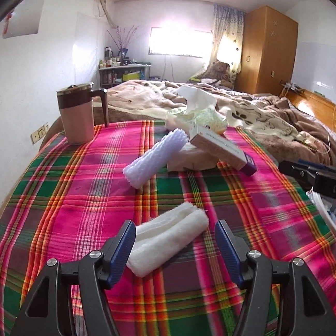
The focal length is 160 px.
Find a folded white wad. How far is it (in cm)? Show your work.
Position in the image: (168, 245)
Endpoints: (151, 219), (177, 253)
Size in pixels = sqrt((177 - 151)**2 + (253 - 219)**2) = 43 px
Physical size ~ 4.2 cm
Distance = focal length * physical size / size in pixels = 160 * 4.2 / 43 = 15.6 cm
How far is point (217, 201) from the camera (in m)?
0.219
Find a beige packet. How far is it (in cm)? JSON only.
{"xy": [191, 160], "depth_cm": 25.3}
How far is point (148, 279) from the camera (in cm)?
13.3
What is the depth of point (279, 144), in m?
0.578
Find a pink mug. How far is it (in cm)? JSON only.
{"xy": [77, 116], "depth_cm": 26.6}
